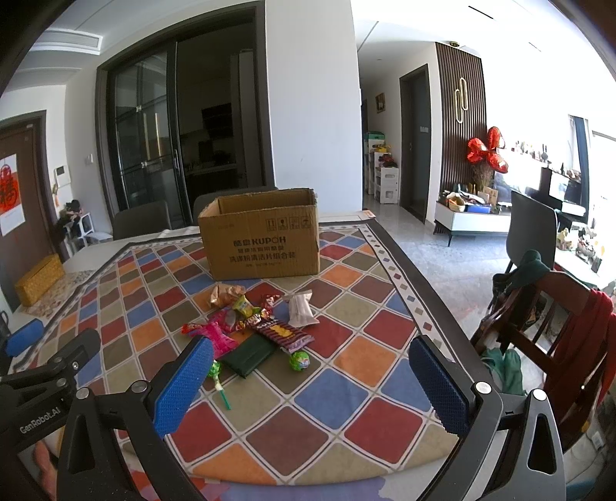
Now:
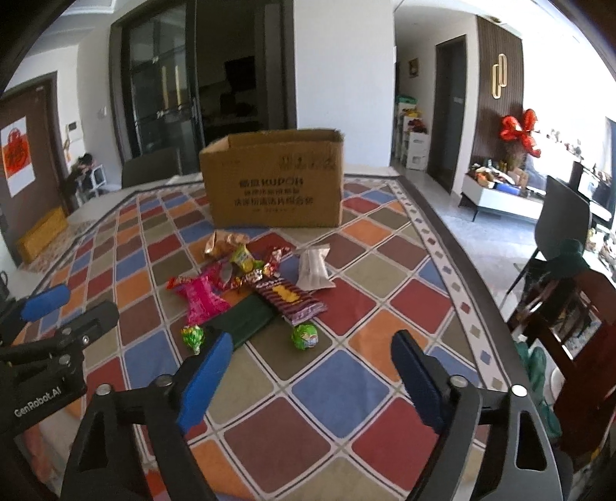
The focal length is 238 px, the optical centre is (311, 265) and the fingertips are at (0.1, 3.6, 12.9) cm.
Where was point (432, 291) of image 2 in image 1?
[399, 317]
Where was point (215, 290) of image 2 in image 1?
[223, 332]
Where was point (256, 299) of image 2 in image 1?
[258, 337]
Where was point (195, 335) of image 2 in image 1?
[214, 367]
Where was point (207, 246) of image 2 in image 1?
[212, 297]
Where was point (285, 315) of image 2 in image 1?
[282, 346]
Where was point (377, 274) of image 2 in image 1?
[352, 309]
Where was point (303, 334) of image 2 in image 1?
[298, 358]
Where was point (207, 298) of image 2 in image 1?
[219, 339]
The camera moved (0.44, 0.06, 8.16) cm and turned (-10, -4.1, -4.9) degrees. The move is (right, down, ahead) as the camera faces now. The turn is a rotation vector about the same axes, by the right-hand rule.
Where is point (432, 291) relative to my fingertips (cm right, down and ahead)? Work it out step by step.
In image 1: (399, 317)
Lens distortion: too large to triangulate
Estimated depth ≈ 28.2 cm
Right of the camera ≈ 15.9 cm
Down from the camera ≈ 3.5 cm
Offset = (right, down, depth) - fingertips = (15.9, 3.5, 28.2) - (0.1, 3.6, 12.9) = (15.8, -0.1, 15.3) cm
If I closed now, would that point be between the fingertips? no
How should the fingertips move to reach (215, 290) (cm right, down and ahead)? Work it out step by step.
In image 1: (223, 332)
Lens distortion: too large to triangulate
Estimated depth ≈ 29.1 cm
Right of the camera ≈ -12.6 cm
Down from the camera ≈ 3.2 cm
Offset = (right, down, depth) - fingertips = (-12.6, 3.2, 29.1) - (0.1, 3.6, 12.9) = (-12.7, -0.4, 16.2) cm
If I closed now, would that point be between the fingertips? no
